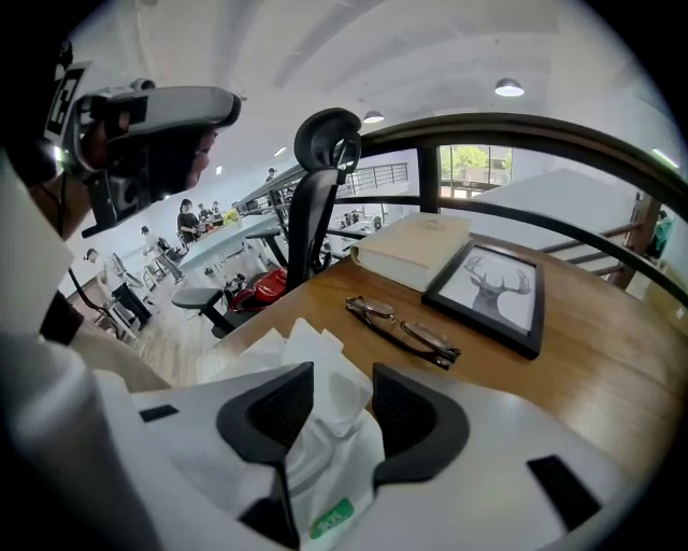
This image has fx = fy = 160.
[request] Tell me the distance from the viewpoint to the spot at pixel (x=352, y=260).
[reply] approximately 0.332 metres
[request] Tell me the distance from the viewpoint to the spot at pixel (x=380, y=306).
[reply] approximately 0.201 metres
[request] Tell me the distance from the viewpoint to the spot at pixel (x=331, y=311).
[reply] approximately 0.228 metres
